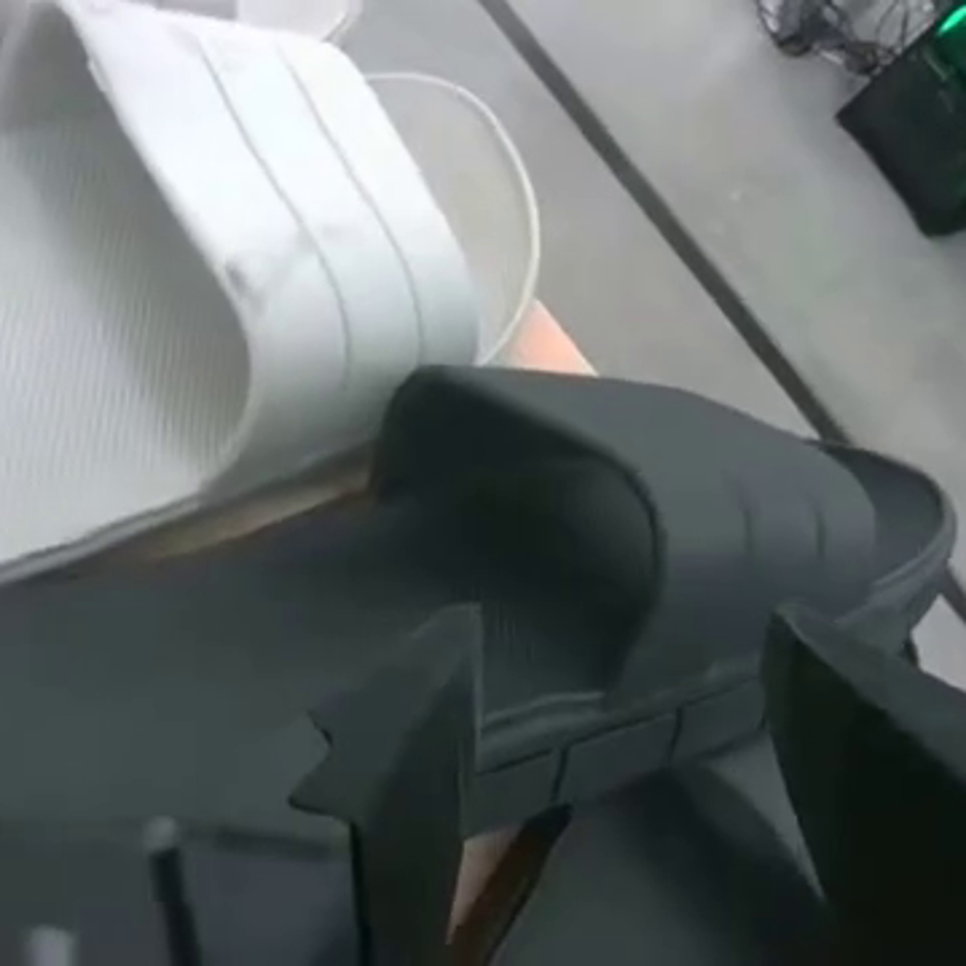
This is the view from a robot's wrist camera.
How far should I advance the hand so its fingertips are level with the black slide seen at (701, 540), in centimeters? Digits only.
4.1
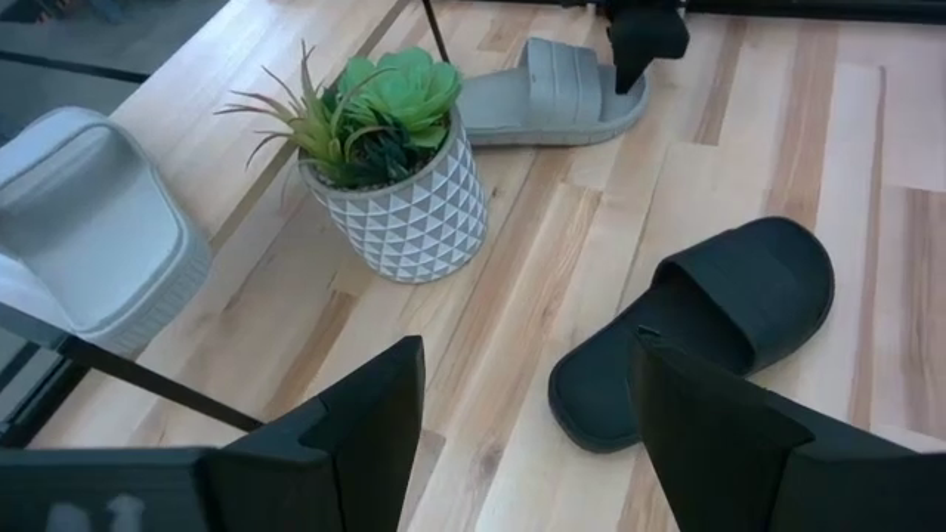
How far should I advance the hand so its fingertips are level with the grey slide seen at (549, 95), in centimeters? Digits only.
38.9
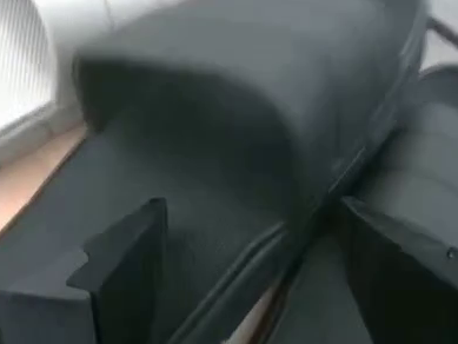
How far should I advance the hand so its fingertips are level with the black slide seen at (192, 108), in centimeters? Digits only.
1.9
